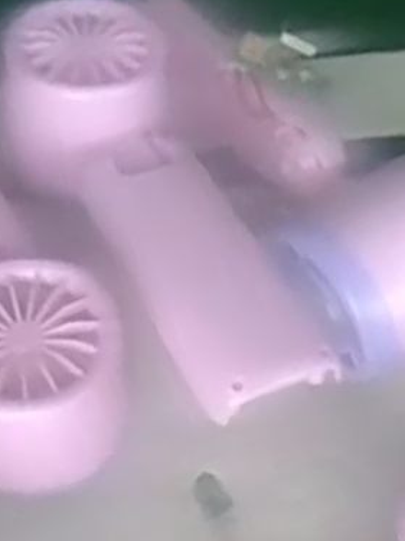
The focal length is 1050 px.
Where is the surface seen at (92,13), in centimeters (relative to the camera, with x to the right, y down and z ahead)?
(-3.8, -8.9, 36.7)

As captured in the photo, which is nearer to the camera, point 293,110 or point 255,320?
point 255,320

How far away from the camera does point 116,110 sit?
343 mm

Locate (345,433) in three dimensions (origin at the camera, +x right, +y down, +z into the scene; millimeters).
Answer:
(46, 53, 343)

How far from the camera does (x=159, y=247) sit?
31.7 centimetres

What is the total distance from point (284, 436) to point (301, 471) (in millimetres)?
13

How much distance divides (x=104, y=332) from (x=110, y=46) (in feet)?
0.362

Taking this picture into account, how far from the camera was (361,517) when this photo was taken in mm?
324

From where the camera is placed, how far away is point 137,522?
1.056 feet

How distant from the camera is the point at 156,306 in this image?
0.309 metres

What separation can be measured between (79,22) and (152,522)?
0.171 m

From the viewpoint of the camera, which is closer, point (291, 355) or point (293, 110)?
point (291, 355)

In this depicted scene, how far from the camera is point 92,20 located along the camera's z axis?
0.364 metres

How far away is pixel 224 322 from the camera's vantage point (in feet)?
1.005

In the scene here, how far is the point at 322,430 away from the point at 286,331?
53 millimetres

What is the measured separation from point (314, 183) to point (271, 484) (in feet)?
0.317

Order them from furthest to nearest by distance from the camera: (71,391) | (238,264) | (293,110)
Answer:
1. (293,110)
2. (238,264)
3. (71,391)

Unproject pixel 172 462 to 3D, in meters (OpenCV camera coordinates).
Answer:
(-0.010, 0.062, 0.335)

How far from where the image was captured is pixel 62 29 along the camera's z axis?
0.358 m

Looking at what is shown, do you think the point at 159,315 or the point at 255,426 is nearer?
the point at 159,315

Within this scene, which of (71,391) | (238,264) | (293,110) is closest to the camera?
(71,391)

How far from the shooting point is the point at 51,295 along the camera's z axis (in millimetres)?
302

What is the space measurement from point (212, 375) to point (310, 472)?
58 millimetres
